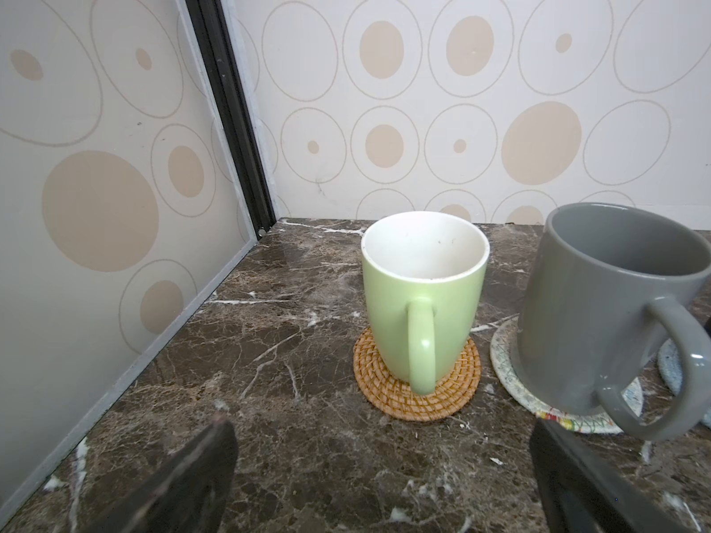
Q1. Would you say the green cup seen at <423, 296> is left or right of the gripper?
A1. Easy: right.

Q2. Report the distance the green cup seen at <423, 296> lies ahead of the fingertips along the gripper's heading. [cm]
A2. 8.1 centimeters.

